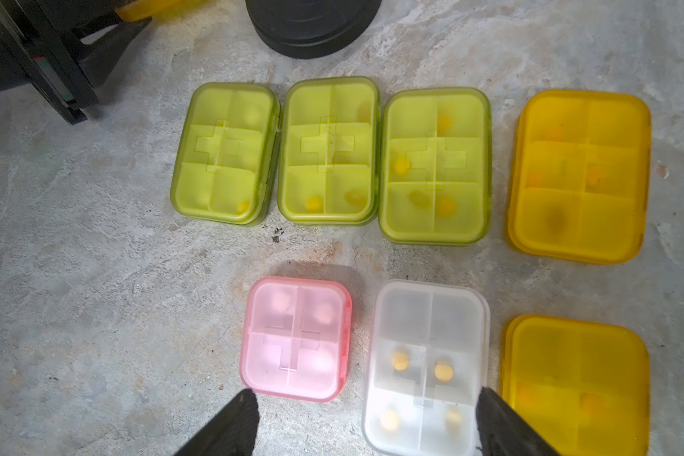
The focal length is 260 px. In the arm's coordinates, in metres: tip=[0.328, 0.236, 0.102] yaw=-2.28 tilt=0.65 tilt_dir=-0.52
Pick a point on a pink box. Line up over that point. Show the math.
Pink box: at (297, 324)
Where the gripper would land: (380, 357)
Error right in the image ≈ -0.054 m
Error up in the image ≈ 0.018 m
Image right, in the arm's axes = (cos(yaw), sin(yaw)) = (cos(-2.28), sin(-2.28)) = (-0.651, -0.759)
Image up, in the arm's axes = (-sin(yaw), cos(yaw)) = (0.759, -0.651)
Move = error right · image right + error up · image up = -0.054 · (-0.651, -0.759) + 0.018 · (0.759, -0.651) = (0.049, 0.029) m
Target = tip + move = (0.328, 0.236) + (0.049, 0.029) = (0.377, 0.265) m
Distance to move = √(0.049² + 0.029²) = 0.057 m
Lined up before moving (within 0.02 m)? 0.057 ≥ 0.02, so no
